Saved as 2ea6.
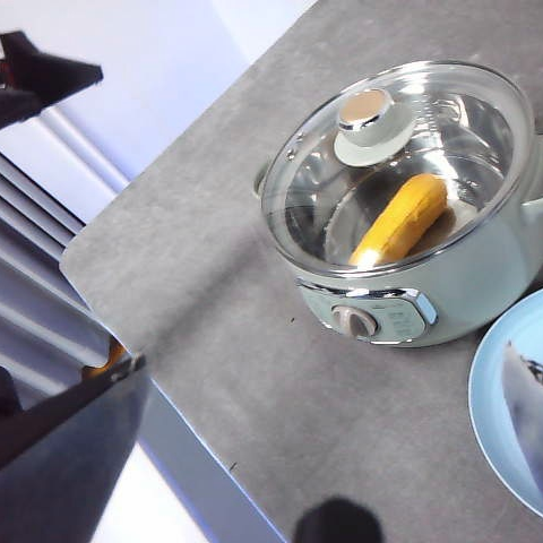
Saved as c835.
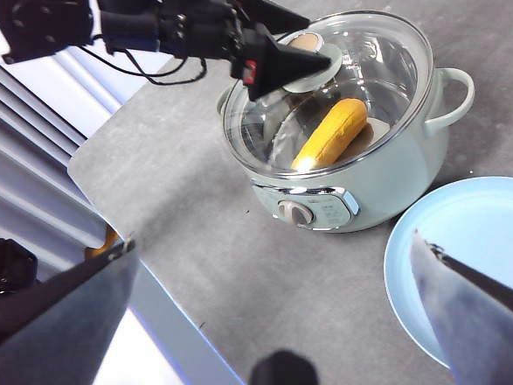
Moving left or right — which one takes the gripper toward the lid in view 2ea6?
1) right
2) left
1

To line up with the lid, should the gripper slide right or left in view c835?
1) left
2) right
2

